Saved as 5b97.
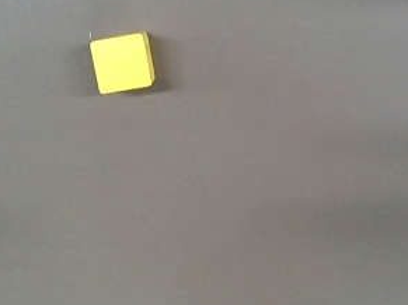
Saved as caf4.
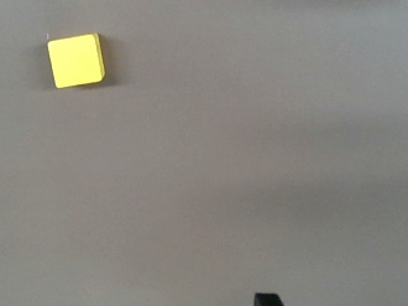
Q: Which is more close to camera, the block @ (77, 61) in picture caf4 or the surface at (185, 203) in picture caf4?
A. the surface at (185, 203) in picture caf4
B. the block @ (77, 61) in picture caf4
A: B.
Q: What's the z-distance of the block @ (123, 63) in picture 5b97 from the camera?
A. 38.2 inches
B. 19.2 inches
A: B.
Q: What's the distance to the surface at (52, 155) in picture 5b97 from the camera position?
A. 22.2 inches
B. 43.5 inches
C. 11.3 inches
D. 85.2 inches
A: A.
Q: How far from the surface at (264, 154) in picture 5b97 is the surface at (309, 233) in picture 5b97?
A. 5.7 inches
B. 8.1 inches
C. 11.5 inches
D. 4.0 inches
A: D.
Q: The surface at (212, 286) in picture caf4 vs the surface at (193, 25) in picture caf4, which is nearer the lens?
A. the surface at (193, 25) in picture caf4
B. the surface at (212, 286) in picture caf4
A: A.
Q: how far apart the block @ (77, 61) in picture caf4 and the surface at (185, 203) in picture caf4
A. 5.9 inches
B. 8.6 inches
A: B.
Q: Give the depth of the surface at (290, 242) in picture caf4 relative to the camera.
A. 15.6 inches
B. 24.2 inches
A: B.
